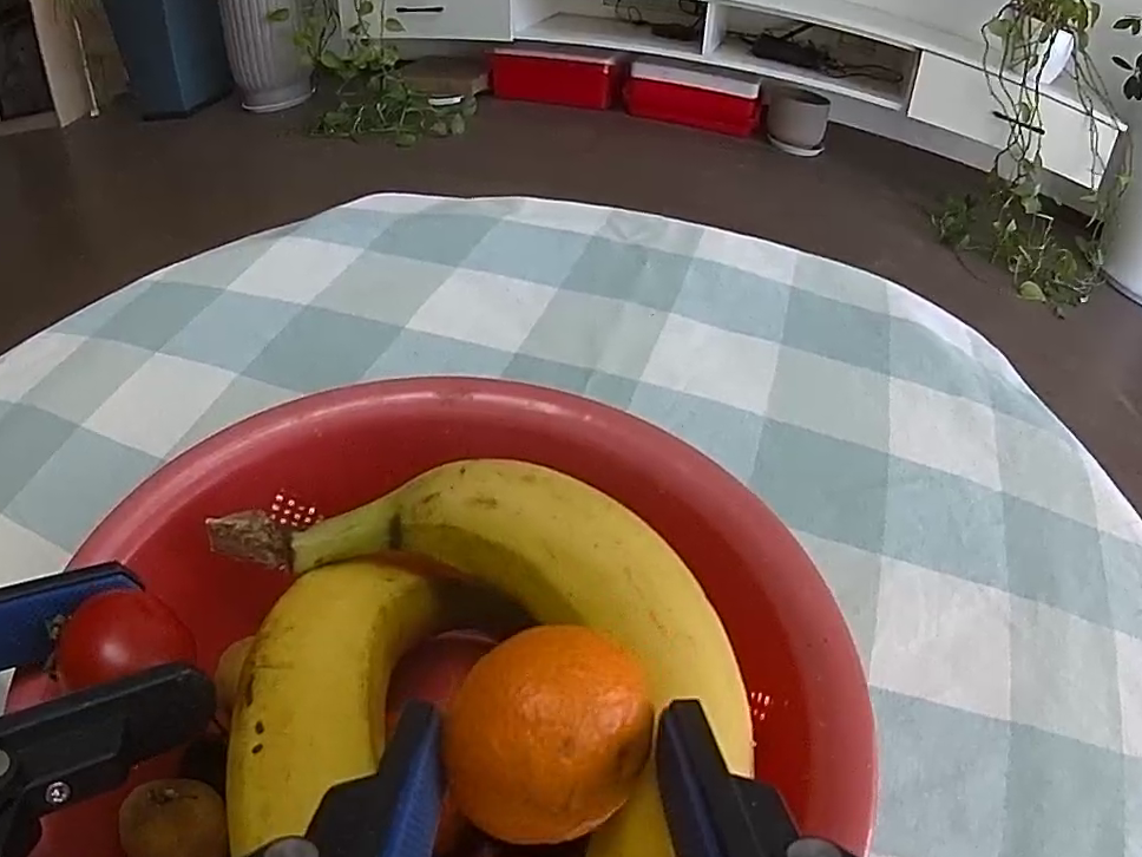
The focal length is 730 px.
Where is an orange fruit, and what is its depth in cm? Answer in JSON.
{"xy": [551, 723], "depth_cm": 11.3}
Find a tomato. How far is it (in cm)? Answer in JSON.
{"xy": [119, 633], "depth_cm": 12.8}
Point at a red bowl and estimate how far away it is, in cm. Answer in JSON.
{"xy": [328, 451], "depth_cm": 19.1}
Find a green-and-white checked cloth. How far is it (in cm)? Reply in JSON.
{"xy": [1069, 733], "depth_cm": 18.8}
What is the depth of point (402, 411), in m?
0.193
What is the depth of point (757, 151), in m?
1.568
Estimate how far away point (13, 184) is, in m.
1.682
